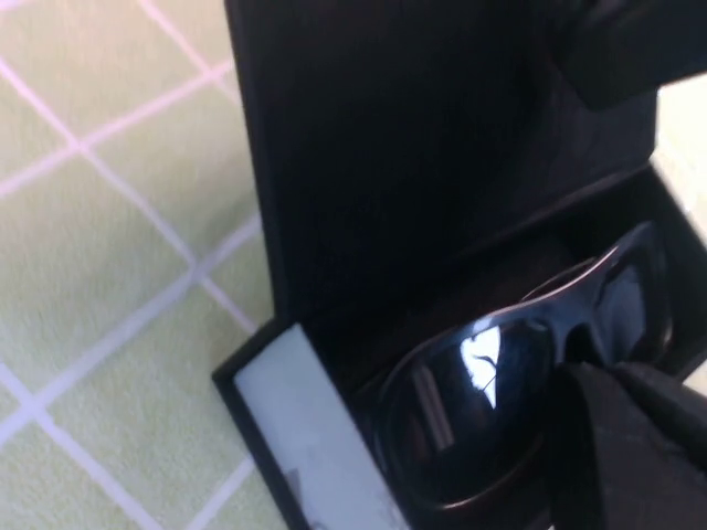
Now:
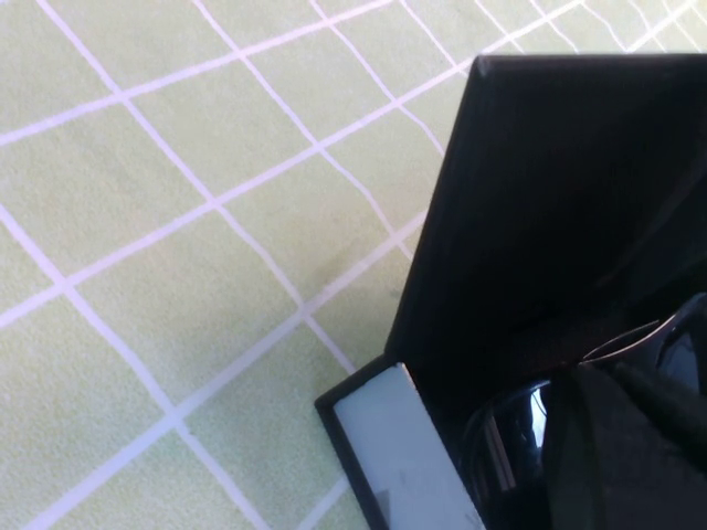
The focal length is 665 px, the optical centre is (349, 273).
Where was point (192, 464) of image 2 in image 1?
[58, 461]
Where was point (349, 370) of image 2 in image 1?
[249, 334]
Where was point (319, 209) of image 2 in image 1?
[212, 150]
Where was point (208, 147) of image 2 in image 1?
[69, 80]
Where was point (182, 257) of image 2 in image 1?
[38, 215]
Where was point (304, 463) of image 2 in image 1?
[200, 445]
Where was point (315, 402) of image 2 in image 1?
[212, 374]
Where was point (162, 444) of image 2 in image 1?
[18, 441]
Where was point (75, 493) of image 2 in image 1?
out of view
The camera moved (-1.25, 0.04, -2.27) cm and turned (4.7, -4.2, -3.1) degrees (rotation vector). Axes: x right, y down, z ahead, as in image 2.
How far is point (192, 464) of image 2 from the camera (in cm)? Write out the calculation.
In image 1: (58, 461)
Lens distortion: small
Corrected for the turn = (58, 461) rotated by (-4.7, 4.2, 3.1) degrees = (97, 500)
Disparity in x = 97 - 192 = -95 px
Pixels from centre = 97 - 349 = -252 px
Depth = (focal length * move right - pixels from centre * move ahead) / disparity = (665 * (-1.25) - (-252) * (-2.27)) / (-95) = (-831.25 - 572.04) / (-95) = -1403.29 / (-95) = 14.8 cm
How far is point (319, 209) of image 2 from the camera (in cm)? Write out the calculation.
In image 1: (212, 150)
Lens distortion: small
Corrected for the turn = (212, 150) rotated by (-4.7, 4.2, 3.1) degrees = (269, 201)
Disparity in x = 269 - 319 = -50 px
Pixels from centre = 269 - 349 = -80 px
Depth = (focal length * move right - pixels from centre * move ahead) / disparity = (665 * (-1.25) - (-80) * (-2.27)) / (-50) = (-831.25 - 181.6) / (-50) = -1012.85 / (-50) = 20.3 cm
